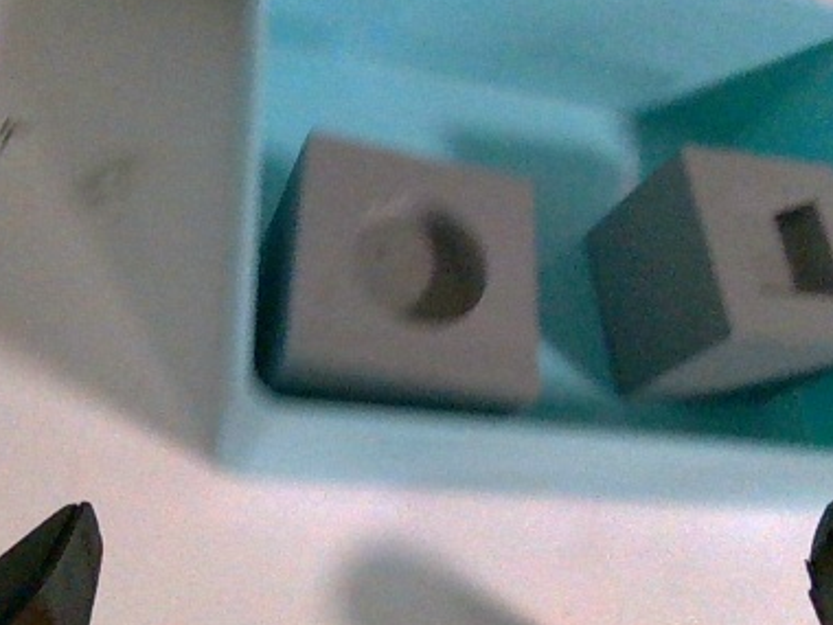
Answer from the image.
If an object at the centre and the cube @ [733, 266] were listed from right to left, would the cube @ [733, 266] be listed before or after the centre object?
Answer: before
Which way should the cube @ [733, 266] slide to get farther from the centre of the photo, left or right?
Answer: right
